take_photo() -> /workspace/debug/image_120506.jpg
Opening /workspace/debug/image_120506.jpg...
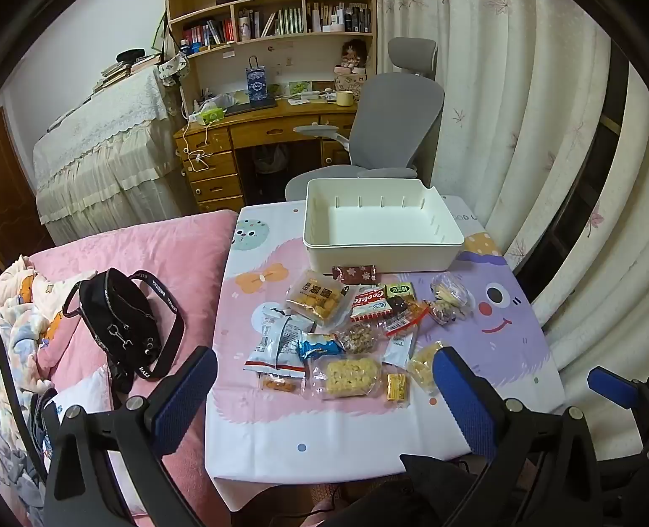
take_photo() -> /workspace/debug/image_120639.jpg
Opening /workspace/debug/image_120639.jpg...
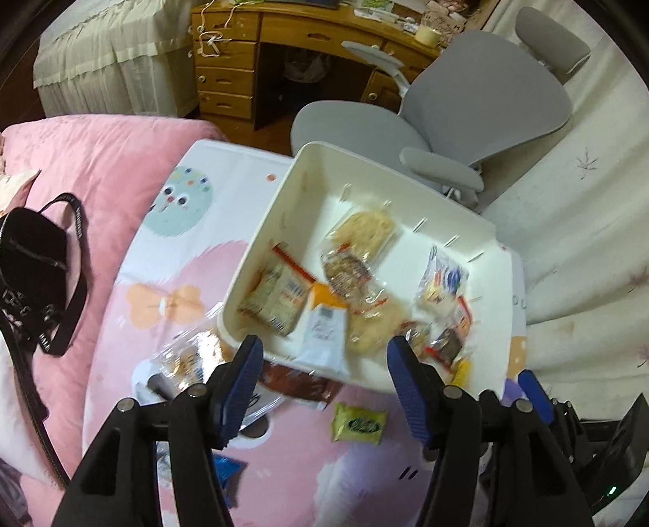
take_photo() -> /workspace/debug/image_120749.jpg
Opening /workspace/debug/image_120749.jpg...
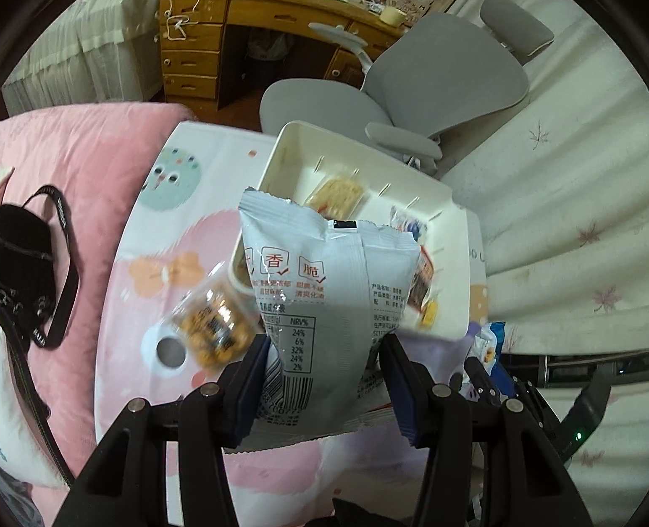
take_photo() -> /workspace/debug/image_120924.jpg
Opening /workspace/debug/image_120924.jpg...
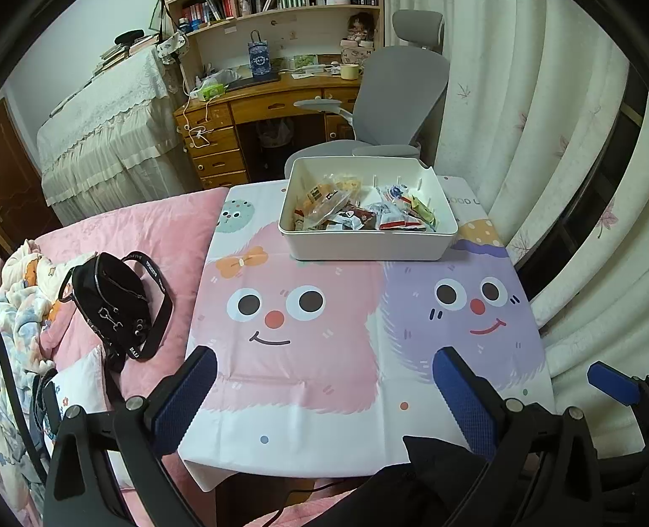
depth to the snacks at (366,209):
0.462m
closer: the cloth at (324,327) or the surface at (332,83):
the cloth at (324,327)
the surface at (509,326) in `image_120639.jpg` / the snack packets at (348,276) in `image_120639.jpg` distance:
0.213m
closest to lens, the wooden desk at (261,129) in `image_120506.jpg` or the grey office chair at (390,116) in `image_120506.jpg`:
the grey office chair
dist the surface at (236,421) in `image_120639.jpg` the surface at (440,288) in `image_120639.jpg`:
0.287m
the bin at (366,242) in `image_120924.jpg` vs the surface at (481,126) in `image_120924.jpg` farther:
the surface at (481,126) in `image_120924.jpg`
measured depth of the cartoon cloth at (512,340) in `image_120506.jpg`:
0.389m
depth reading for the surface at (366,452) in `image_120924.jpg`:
0.289m
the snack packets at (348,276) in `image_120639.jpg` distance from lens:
0.291m
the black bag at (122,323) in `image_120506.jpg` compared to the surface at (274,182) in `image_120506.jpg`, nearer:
the black bag at (122,323) in `image_120506.jpg`
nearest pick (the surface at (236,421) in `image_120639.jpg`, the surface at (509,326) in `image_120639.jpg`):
the surface at (236,421) in `image_120639.jpg`
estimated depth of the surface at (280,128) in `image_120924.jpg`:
1.547m
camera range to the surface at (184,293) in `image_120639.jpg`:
0.276m
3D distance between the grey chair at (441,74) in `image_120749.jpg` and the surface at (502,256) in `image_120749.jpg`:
0.538m
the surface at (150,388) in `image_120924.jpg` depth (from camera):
0.462m
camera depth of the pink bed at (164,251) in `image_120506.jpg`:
0.771m
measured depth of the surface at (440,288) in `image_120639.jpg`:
0.298m
